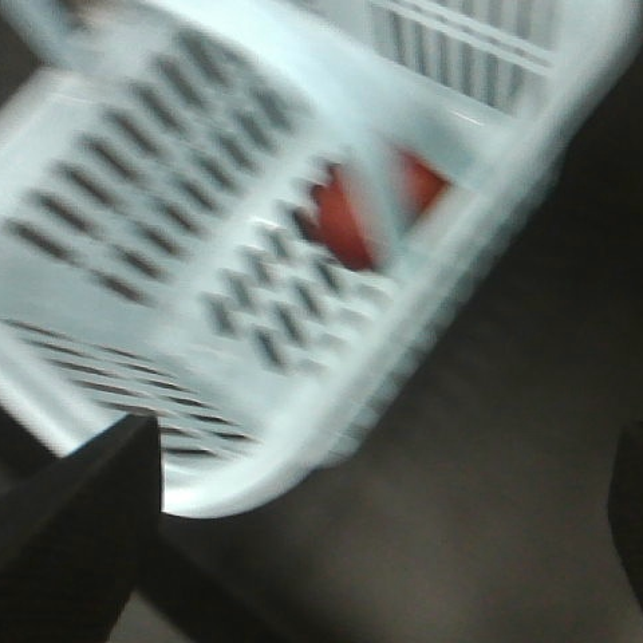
1. how much do we shift the wrist sideways to center the fingers on the basket located at x=501, y=201
(Unit: centimeters)
Right: 4.2 cm
2. How far is the basket located at x=501, y=201 beyond where the jaws currently end, along the gripper axis in centimeters?
14.4 cm
3. camera view, up or down, to get the fingers pointed at the basket located at x=501, y=201
Up
